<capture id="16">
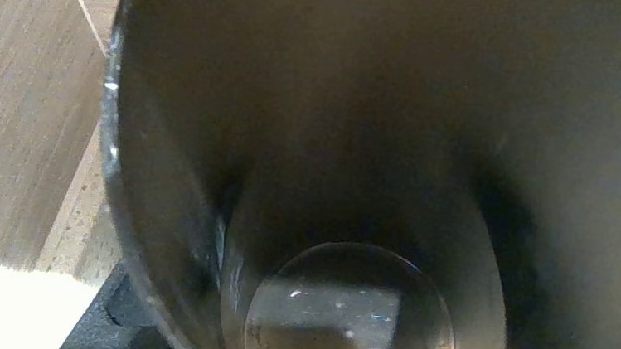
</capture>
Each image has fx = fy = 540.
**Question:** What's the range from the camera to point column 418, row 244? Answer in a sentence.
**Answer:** From the viewpoint of this photo, point column 418, row 244 is 11.6 cm away.

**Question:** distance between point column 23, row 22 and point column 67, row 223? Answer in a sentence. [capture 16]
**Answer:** The distance from point column 23, row 22 to point column 67, row 223 is 7.8 cm.

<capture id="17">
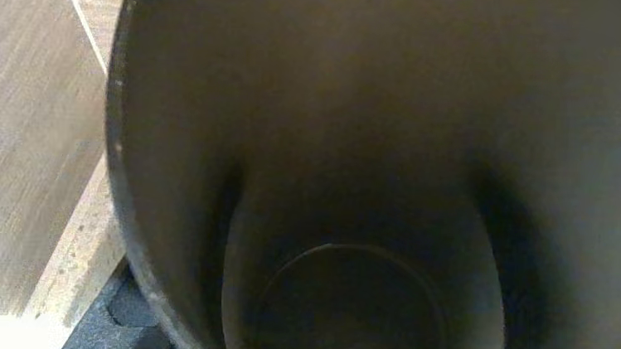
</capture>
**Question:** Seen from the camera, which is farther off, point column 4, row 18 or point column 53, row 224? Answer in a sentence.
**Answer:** In terms of distance to the camera, between point column 4, row 18 and point column 53, row 224 the larger belongs to point column 53, row 224.

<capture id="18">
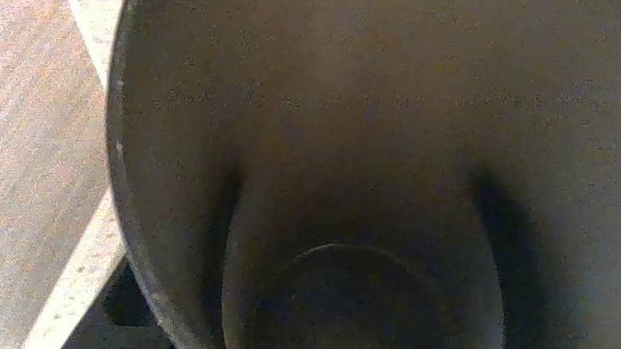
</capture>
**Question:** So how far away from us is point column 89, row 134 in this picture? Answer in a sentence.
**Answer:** The estimated depth of point column 89, row 134 from the camera is 20.6 cm.

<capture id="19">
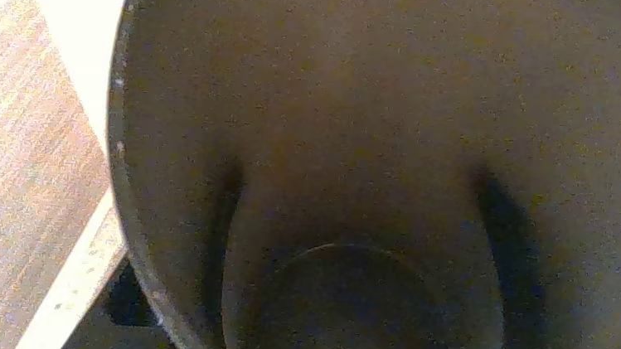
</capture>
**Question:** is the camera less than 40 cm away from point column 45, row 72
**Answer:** Yep

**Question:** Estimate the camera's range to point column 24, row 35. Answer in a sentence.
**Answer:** The z-distance from the camera to point column 24, row 35 is 16.5 cm.

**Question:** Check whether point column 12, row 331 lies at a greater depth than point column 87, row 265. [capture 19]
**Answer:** Nope

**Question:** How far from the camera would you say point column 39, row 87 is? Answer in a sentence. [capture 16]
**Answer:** Point column 39, row 87 lies at roughly 20.3 cm from the camera.

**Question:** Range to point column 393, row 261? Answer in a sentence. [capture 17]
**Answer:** The z-distance from the camera to point column 393, row 261 is 11.8 cm.

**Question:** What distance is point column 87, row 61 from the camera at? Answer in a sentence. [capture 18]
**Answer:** The distance from the camera to point column 87, row 61 is 20.0 cm.

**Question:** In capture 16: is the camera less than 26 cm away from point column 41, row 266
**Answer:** Yep

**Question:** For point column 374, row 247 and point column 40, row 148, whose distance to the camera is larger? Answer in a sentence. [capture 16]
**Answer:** Seen from the camera, of point column 374, row 247 and point column 40, row 148 the further one is point column 40, row 148.

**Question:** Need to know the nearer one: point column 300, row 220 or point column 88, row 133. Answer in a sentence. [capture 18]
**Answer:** Between point column 88, row 133 and point column 300, row 220, the nearer to the camera turns out to be point column 300, row 220.

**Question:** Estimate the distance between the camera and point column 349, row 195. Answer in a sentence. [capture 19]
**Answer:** The estimated depth of point column 349, row 195 from the camera is 10.4 cm.

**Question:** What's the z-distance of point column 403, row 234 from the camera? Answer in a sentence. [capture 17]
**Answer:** The z-distance from the camera to point column 403, row 234 is 10.9 cm.

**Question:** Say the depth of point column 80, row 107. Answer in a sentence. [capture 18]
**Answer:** Seen from the camera, point column 80, row 107 lies at a depth of 19.8 cm.

